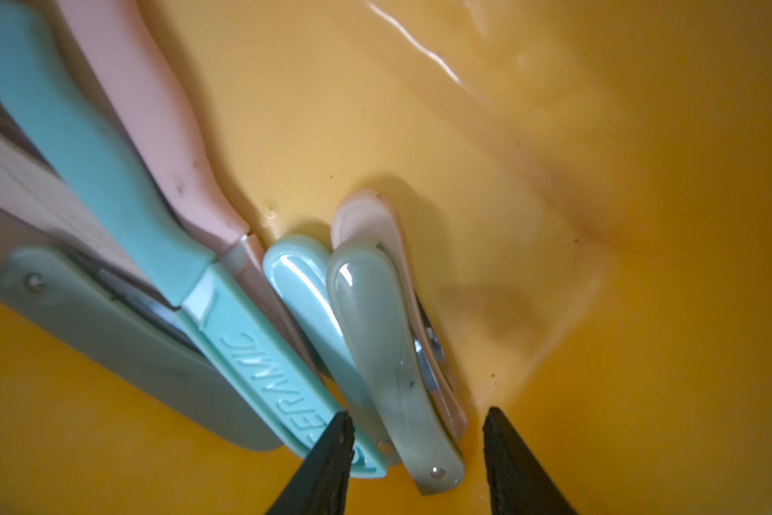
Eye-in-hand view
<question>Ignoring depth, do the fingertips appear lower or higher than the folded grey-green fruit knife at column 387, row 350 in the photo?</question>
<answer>lower</answer>
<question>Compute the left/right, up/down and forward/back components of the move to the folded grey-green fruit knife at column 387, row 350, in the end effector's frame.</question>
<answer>left: 0.9 cm / up: 2.3 cm / forward: 0.9 cm</answer>
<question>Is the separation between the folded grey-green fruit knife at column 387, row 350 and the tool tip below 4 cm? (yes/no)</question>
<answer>yes</answer>
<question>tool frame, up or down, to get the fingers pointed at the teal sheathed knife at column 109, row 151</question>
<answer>up</answer>
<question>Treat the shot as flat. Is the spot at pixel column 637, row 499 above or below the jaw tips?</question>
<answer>below</answer>
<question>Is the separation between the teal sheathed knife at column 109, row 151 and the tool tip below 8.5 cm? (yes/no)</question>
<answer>no</answer>
